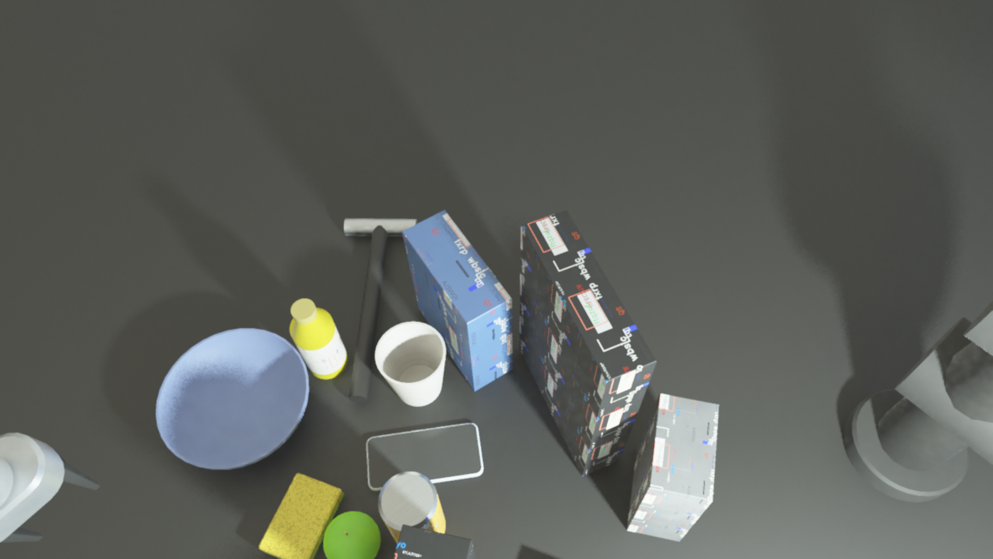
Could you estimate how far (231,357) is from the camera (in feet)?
3.395

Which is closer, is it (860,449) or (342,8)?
(860,449)

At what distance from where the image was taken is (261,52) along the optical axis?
1.392 metres

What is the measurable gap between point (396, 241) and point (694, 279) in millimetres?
457

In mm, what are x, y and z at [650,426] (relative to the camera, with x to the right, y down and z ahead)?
(177, 169, 854)

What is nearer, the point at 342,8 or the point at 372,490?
the point at 372,490

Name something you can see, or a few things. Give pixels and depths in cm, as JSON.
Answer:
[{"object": "cup", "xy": [412, 362], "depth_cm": 103.2}, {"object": "phone", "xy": [425, 454], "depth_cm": 96.8}]

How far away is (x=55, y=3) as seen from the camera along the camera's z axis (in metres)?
1.479

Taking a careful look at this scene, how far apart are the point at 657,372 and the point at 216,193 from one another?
29.69 inches

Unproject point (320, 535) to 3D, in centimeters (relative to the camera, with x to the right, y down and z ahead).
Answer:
(-21.3, 31.0, 90.4)

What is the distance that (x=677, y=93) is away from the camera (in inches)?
51.70

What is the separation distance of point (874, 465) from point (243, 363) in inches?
32.90

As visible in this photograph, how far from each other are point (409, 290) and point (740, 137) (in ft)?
2.025

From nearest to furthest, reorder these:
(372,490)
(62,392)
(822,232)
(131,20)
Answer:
(372,490) → (62,392) → (822,232) → (131,20)

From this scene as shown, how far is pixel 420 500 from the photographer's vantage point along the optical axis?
0.823m

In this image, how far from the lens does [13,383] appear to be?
3.419 feet

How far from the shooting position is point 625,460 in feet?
3.171

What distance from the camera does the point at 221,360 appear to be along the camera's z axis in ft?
3.385
